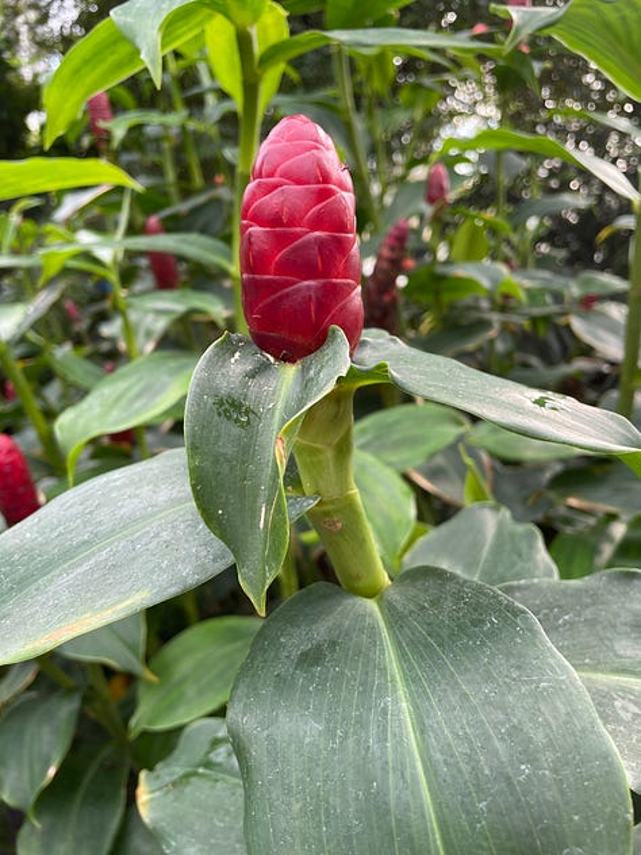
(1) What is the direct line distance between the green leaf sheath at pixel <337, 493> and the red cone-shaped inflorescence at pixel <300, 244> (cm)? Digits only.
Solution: 10.7
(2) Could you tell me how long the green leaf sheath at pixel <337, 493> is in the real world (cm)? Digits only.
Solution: 8.0
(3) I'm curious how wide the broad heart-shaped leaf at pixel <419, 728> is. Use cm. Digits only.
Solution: 9.7
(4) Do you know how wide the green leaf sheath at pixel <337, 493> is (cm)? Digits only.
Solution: 2.0
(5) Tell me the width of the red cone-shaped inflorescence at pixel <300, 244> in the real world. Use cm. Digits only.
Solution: 4.2
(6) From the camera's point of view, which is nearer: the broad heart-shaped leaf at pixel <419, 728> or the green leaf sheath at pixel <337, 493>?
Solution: broad heart-shaped leaf
